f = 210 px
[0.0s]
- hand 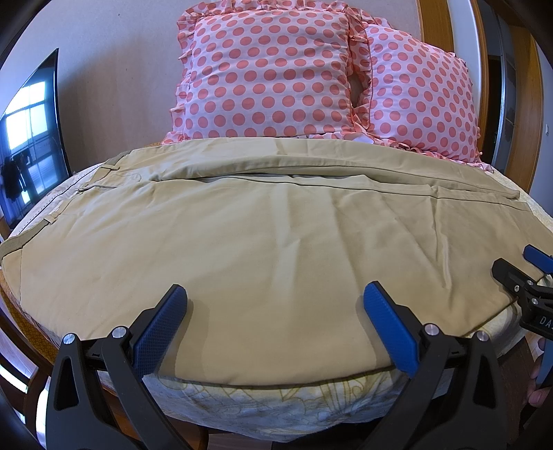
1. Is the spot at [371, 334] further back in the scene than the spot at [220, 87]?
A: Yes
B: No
B
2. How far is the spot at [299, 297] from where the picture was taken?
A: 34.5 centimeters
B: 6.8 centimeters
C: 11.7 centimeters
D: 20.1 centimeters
C
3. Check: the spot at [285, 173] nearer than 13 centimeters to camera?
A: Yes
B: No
B
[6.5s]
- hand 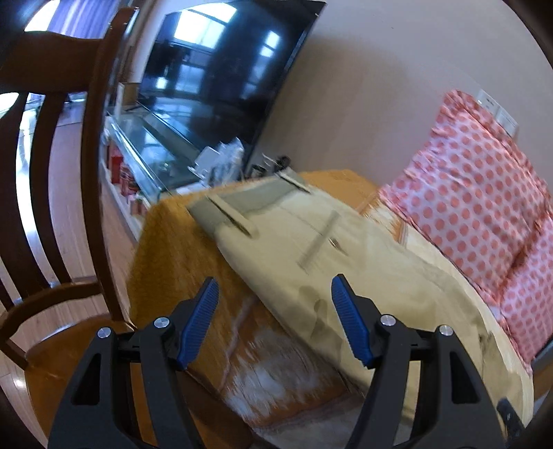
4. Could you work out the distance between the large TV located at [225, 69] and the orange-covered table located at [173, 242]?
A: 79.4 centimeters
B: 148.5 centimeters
A
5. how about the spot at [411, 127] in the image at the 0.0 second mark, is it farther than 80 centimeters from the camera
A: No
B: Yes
A
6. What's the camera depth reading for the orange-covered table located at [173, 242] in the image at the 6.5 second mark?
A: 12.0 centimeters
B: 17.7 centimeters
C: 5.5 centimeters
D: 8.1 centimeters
B
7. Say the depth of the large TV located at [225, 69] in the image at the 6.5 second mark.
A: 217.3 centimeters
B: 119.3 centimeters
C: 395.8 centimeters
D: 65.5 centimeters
D
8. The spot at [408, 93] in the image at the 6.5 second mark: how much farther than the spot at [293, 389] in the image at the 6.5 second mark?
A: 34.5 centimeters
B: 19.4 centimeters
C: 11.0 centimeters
A
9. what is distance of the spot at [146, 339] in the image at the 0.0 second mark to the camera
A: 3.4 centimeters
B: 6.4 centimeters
B
